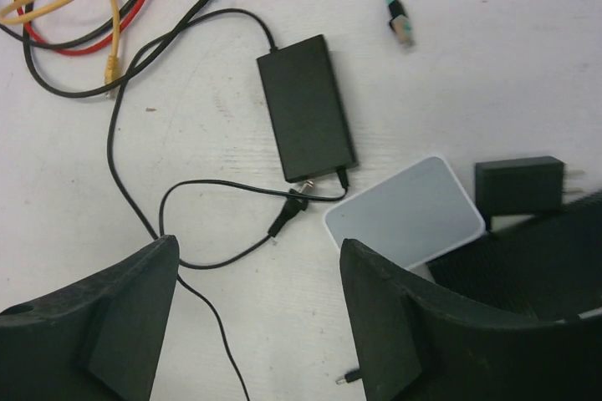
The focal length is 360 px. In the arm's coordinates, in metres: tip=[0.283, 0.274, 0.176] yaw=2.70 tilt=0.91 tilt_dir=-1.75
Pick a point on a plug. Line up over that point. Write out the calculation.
Plug: pixel (296, 205)
Where the gripper would land: (320, 222)
Offset right in the image ≈ -0.021 m
Offset up in the image ≈ 0.014 m
Image right, in the arm's axes = (cos(yaw), sin(yaw)) = (cos(2.70), sin(2.70)) = (-0.904, 0.427)
Image up, in the arm's axes = (-sin(yaw), cos(yaw)) = (-0.427, -0.904)
Move = offset right × image right + offset up × image up = -0.021 × (-0.904, 0.427) + 0.014 × (-0.427, -0.904) = (0.013, -0.022) m
Target = tip + move = (0.283, 0.274) + (0.013, -0.022) = (0.296, 0.252) m
Distance to move = √(0.013² + (-0.022)²) = 0.026 m
Already lined up (within 0.02 m)? 0.026 ≥ 0.02, so no
